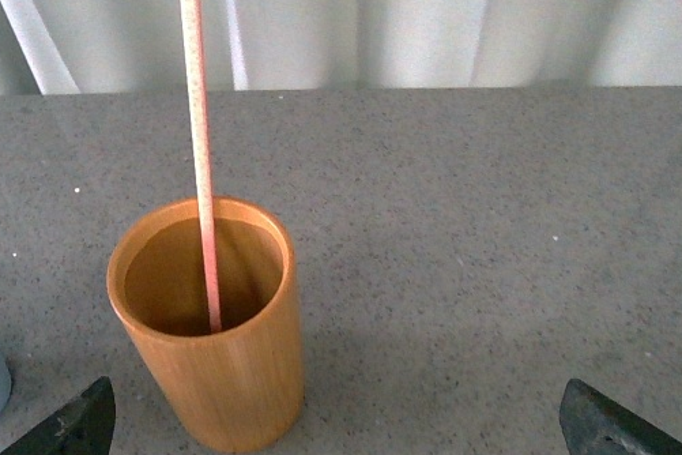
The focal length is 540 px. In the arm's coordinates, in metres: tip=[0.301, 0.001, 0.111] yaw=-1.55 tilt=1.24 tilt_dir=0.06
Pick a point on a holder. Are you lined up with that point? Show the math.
Holder: at (222, 375)
Spot straight below the gripper: below the picture
Gap right in the picture ≈ -0.046 m
Gap up in the picture ≈ 0.069 m
Picture right, in the arm's axes = (cos(yaw), sin(yaw)) = (cos(-1.55), sin(-1.55)) = (0.021, -1.000)
Picture up, in the arm's axes = (-sin(yaw), cos(yaw)) = (1.000, 0.021)
Move = gap right * picture right + gap up * picture up = -0.046 * (0.021, -1.000) + 0.069 * (1.000, 0.021) = (0.068, 0.047) m
Target = tip + move = (0.301, 0.001) + (0.068, 0.047) = (0.369, 0.048) m
Length of the move = sqrt(0.068^2 + 0.047^2) = 0.083 m
Lined up (within 0.02 m)? 0.083 >= 0.02, so no
